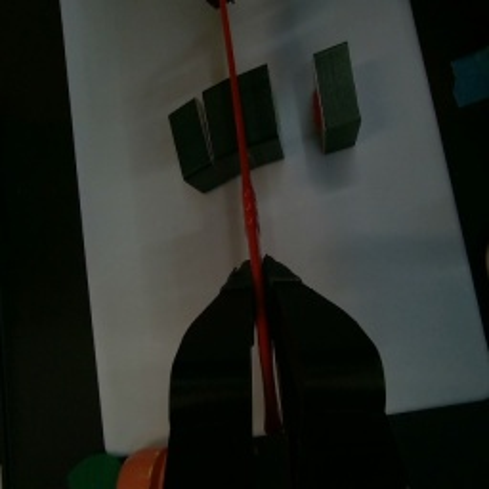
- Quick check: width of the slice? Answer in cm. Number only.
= 2.0
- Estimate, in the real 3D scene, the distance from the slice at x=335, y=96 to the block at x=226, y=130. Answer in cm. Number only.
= 6.5
